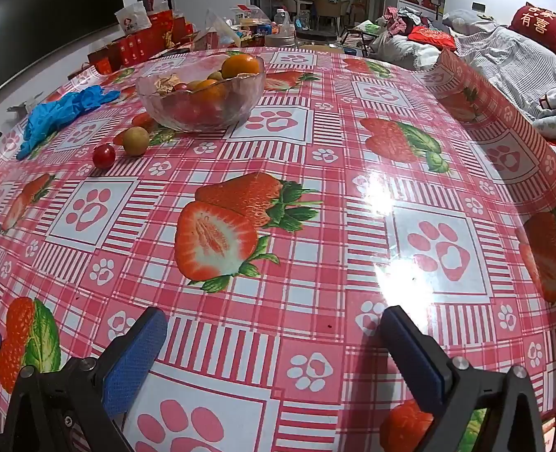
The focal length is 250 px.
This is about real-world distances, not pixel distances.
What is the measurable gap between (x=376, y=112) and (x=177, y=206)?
0.223m

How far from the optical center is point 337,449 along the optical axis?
0.072 metres

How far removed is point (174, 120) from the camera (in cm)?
19.5

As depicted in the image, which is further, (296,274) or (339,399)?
(296,274)

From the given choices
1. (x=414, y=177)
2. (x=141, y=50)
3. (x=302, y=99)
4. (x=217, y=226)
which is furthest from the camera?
(x=141, y=50)

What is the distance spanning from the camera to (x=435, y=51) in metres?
1.105

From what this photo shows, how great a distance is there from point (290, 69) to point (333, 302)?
348mm

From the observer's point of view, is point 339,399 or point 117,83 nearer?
point 339,399

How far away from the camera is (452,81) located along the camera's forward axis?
11.48 inches

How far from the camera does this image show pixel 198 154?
0.626ft

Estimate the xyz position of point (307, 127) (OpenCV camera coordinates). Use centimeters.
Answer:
(2.6, -8.9, 21.6)

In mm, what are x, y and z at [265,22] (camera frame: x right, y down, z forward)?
(-50, -896, 844)

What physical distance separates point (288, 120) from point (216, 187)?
10.5 cm

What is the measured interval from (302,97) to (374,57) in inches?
85.60

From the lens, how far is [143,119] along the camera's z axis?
244 millimetres

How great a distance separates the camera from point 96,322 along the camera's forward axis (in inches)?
4.15

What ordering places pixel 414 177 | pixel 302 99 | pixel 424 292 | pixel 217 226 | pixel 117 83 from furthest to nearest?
pixel 117 83
pixel 302 99
pixel 414 177
pixel 217 226
pixel 424 292

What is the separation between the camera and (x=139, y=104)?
27.6cm

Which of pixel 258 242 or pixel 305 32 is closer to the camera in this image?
pixel 258 242

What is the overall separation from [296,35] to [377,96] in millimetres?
446

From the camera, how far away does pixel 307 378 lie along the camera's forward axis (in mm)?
94

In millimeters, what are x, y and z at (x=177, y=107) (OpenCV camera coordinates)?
(-80, -97, 178)

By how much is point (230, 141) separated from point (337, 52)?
45.6 cm
